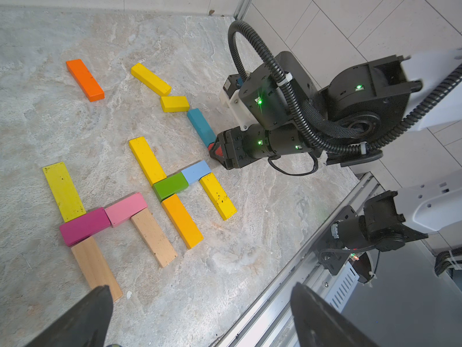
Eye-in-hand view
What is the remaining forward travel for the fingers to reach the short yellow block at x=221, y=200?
25.6 centimetres forward.

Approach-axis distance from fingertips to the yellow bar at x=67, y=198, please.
I'd say 18.1 centimetres.

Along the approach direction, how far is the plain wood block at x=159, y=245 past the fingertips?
Still 16.6 centimetres.

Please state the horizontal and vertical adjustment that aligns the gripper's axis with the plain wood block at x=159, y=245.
It's 6.7 centimetres left and 13.1 centimetres down.

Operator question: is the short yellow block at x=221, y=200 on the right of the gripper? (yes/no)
Yes.

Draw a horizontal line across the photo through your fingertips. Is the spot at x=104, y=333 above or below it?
The spot at x=104, y=333 appears below the fingertips in the photo.

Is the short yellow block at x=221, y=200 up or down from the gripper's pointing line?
Move down.

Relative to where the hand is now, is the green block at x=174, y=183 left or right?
Left, no doubt.

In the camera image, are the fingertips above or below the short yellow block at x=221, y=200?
In the camera image, the fingertips are below the short yellow block at x=221, y=200.

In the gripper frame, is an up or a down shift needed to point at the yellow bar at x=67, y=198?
To aim directly at the yellow bar at x=67, y=198, the end effector must shift, in its own frame, down.

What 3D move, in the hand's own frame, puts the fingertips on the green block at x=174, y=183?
You'd move 5.1 centimetres left, 7.5 centimetres down and 25.1 centimetres forward.

